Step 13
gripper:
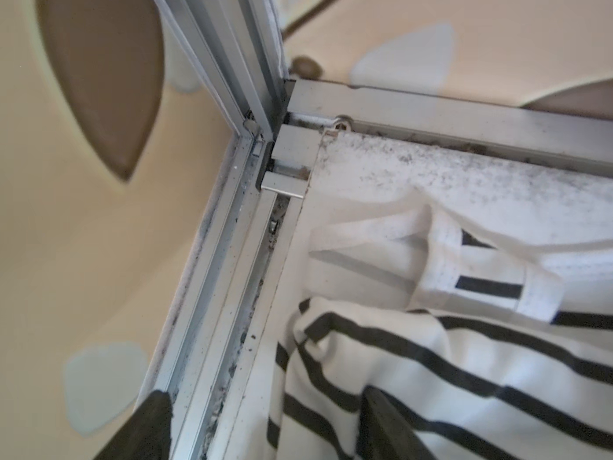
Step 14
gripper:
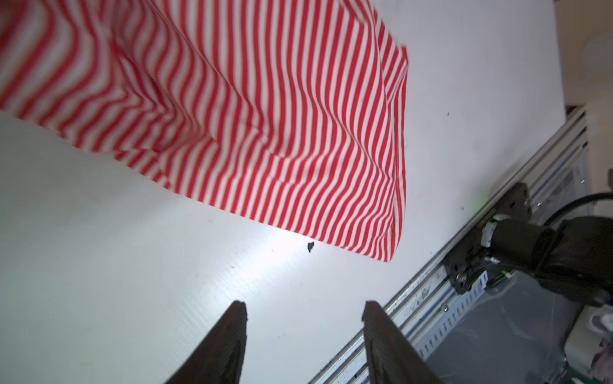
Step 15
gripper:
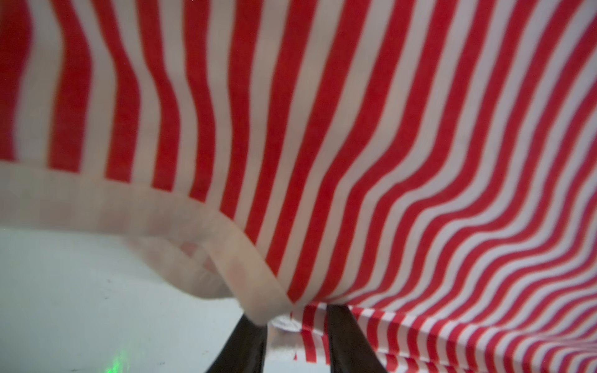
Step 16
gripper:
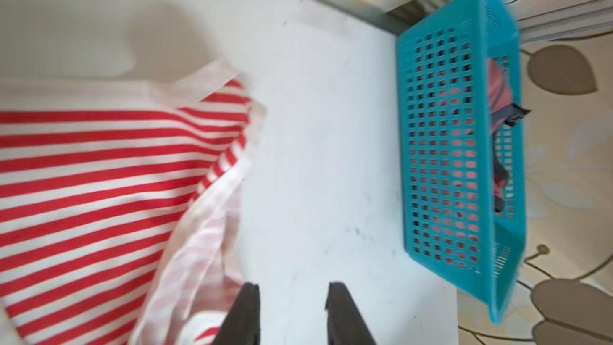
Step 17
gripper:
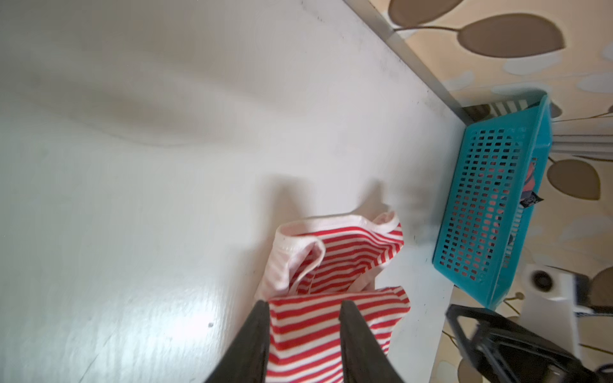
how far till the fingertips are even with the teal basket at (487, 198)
0.257 m

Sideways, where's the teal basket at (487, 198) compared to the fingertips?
right 0.316 m

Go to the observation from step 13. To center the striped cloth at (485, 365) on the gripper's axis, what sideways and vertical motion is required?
right 0.072 m; up 0.011 m

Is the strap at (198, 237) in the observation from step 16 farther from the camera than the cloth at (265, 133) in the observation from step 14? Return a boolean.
false

